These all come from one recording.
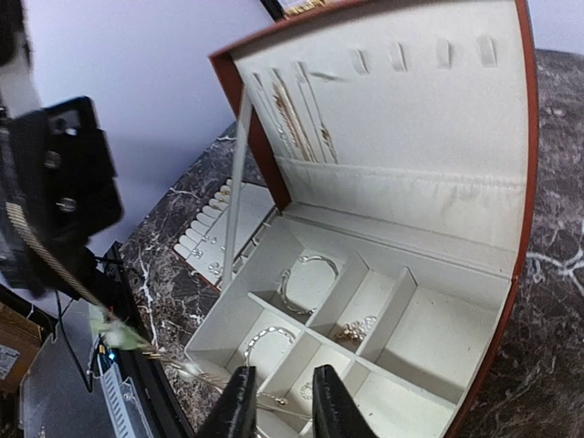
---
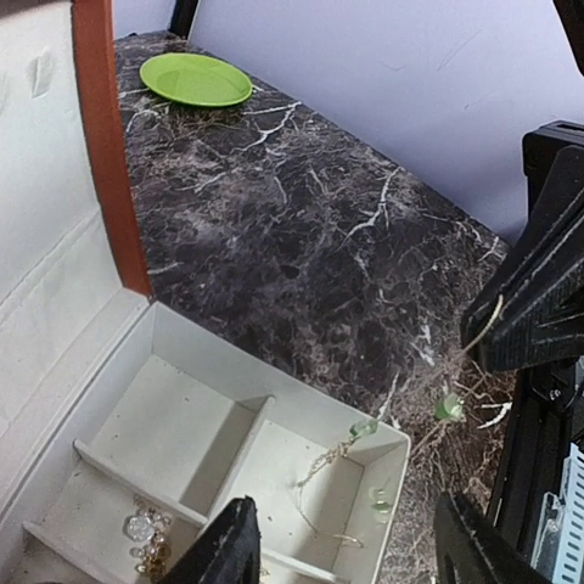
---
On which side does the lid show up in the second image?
left

